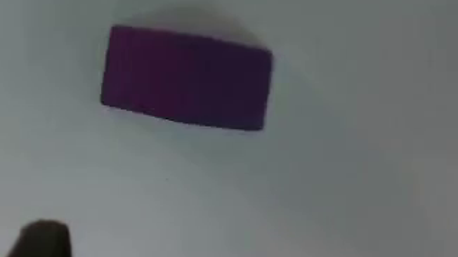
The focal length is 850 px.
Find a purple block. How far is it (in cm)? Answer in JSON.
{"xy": [188, 79], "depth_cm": 27.5}
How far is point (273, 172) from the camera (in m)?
0.30
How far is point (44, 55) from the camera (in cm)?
30.5
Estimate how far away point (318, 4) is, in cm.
30.3
